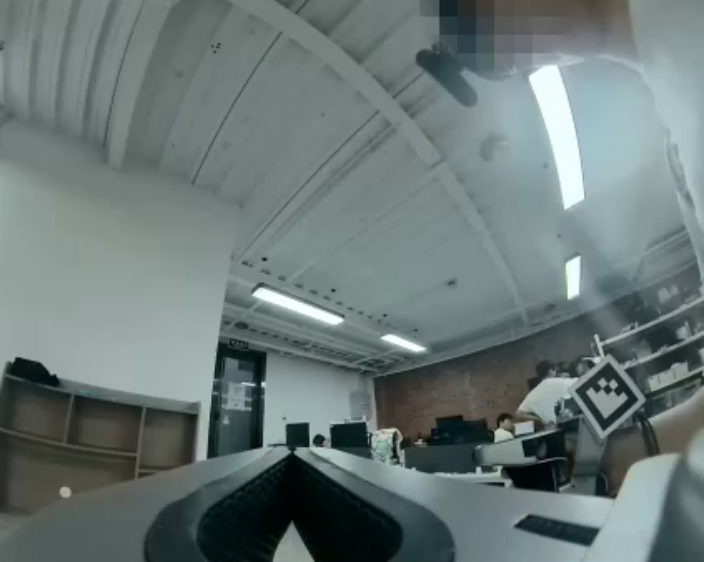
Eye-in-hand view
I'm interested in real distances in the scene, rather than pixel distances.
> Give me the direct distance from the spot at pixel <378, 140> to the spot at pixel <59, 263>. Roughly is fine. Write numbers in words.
Two hundred four centimetres
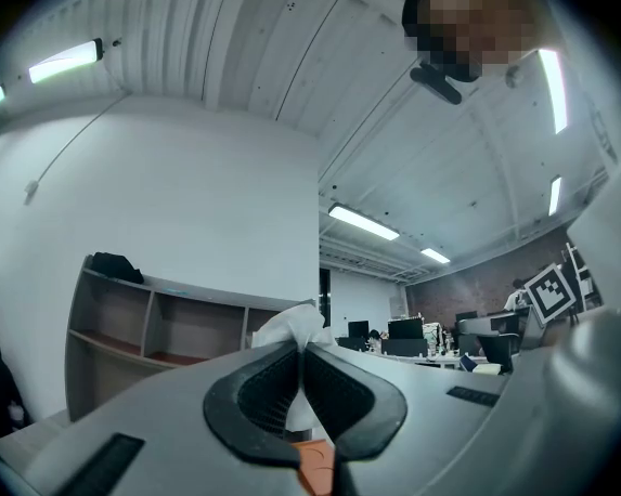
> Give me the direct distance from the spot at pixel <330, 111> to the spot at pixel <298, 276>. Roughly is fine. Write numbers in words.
One hundred forty-eight centimetres
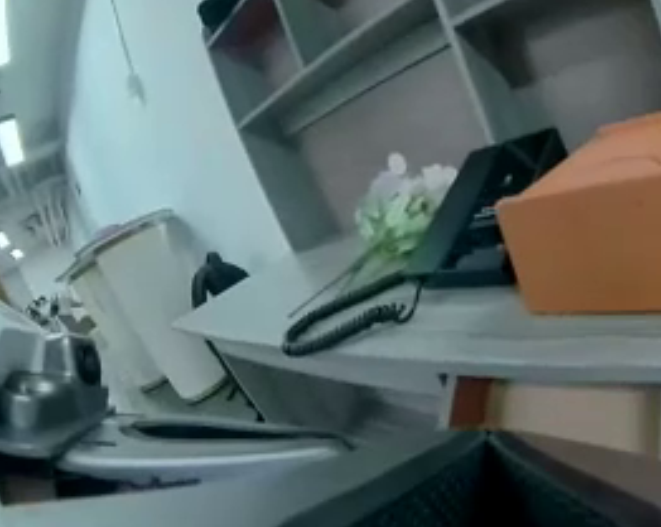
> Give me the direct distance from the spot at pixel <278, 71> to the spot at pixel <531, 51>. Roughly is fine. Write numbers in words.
Sixty-three centimetres
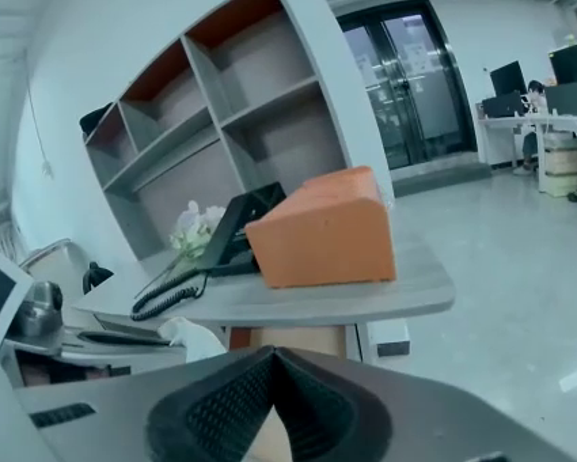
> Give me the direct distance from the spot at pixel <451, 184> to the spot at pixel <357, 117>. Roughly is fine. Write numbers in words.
Two hundred seventy-three centimetres
